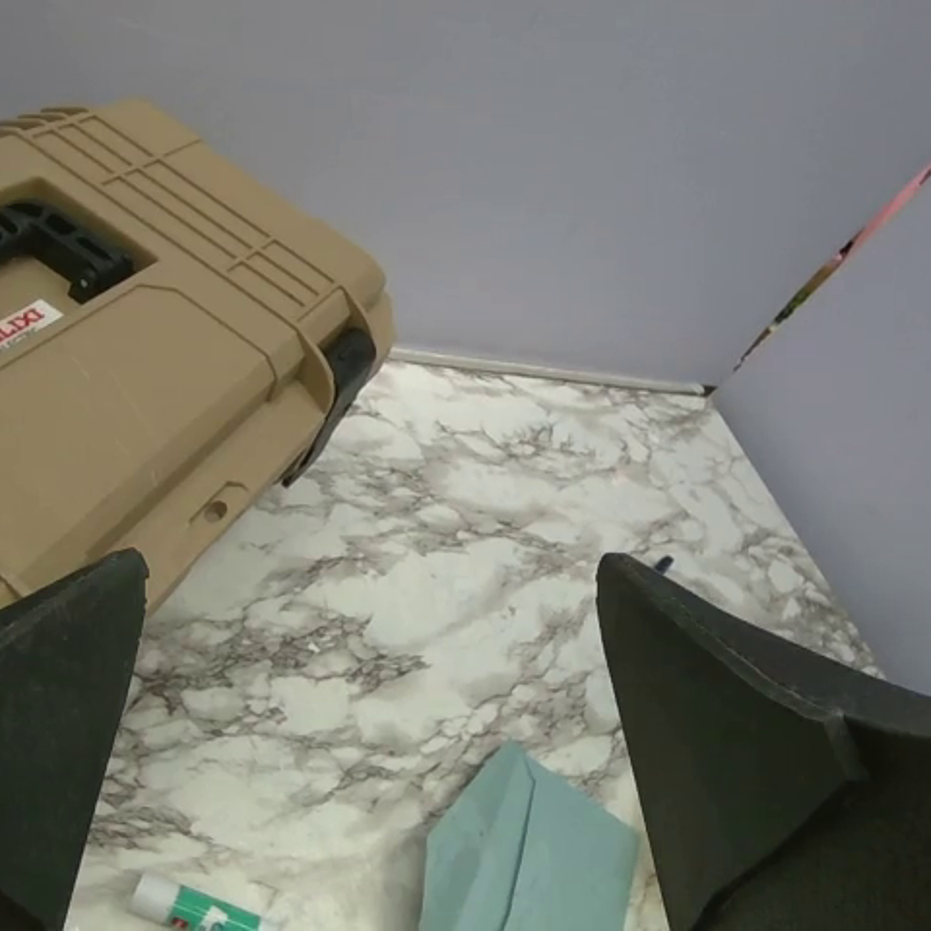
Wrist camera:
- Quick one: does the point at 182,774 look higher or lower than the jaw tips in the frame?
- lower
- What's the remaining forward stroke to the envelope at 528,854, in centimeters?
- 5.2 centimeters
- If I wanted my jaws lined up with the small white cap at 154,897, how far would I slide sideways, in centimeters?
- left 12.6 centimeters
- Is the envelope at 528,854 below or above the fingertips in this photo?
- below
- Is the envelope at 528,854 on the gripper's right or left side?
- right
